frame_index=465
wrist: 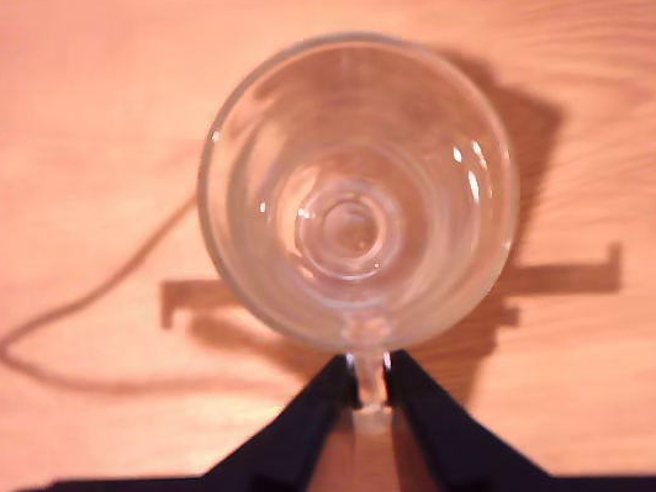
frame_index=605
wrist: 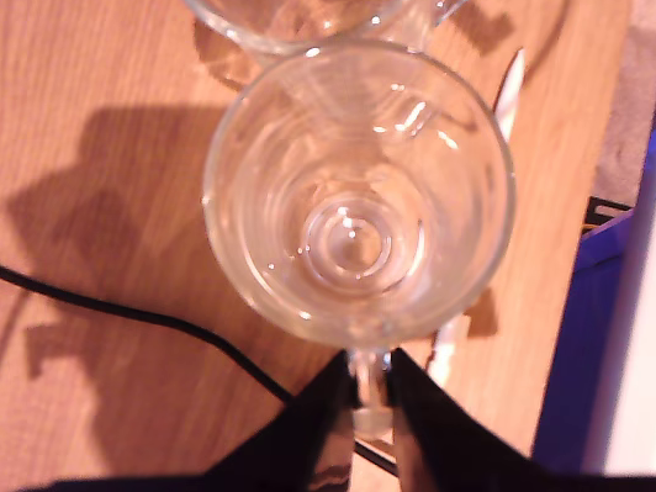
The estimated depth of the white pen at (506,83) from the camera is 0.24 meters.
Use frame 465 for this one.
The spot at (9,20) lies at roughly 0.26 meters from the camera.
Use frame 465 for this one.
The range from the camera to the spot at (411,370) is 0.12 meters.
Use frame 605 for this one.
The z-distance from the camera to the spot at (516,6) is 0.25 meters.
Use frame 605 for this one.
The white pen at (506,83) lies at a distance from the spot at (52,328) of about 0.22 meters.
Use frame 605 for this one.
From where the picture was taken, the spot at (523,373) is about 0.23 meters away.
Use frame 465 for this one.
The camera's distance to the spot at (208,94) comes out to 0.25 meters.
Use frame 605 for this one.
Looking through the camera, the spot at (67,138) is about 0.24 meters away.
